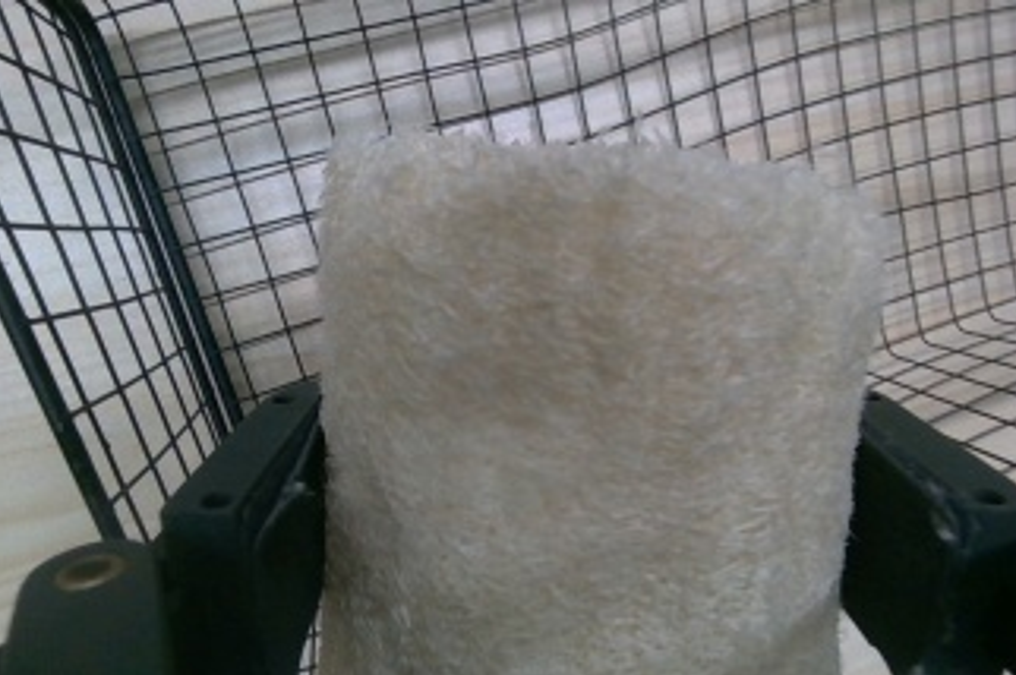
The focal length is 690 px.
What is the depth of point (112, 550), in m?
0.066
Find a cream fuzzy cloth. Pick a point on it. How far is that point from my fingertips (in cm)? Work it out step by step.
Where the fingertips would meet: at (560, 424), depth ≈ 11.4 cm
Cream fuzzy cloth: at (601, 304), depth ≈ 6.4 cm
Forward = object depth - fingertip depth = 6.4 - 11.4 = -5.0 cm
Right of the fingertips ≈ 0.0 cm
Down from the fingertips ≈ -1.4 cm
Total distance = √(forward² + right² + down²) = √((-5.0)² + 0.0² + (-1.4)²) = 5.2 cm
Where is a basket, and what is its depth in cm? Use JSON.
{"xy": [127, 121], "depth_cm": 15.3}
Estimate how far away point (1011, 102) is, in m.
0.210
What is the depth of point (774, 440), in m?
0.068
